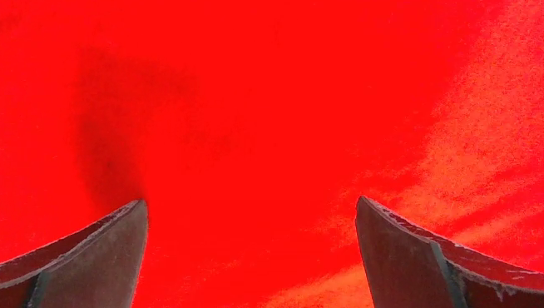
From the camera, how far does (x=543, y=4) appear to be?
165mm

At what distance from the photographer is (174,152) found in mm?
142

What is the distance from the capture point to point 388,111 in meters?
0.163

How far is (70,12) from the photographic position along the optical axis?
11.6cm

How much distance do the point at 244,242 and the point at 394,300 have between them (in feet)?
0.250

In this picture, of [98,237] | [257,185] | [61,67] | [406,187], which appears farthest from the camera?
[406,187]

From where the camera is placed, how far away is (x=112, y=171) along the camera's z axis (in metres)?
0.138

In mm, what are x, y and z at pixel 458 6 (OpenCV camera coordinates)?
(78, -62, 154)

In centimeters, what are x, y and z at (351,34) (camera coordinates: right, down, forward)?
(3.1, -4.7, 14.6)

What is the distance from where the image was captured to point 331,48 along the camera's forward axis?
0.145m

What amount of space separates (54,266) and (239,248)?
0.097 meters

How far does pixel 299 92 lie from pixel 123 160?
75mm

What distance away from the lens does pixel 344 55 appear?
0.486 feet

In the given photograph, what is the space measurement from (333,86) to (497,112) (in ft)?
0.292

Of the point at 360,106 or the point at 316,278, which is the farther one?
the point at 316,278

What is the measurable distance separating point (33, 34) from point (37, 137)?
0.036 meters

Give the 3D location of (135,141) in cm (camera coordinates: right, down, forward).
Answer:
(-5.3, -0.5, 13.6)

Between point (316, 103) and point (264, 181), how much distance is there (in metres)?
0.040

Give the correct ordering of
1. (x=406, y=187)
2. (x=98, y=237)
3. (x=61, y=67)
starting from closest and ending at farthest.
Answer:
(x=98, y=237) → (x=61, y=67) → (x=406, y=187)

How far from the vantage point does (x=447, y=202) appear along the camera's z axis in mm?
192

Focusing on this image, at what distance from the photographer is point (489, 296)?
0.216 feet

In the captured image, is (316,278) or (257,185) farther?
(316,278)

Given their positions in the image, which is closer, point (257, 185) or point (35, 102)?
point (35, 102)
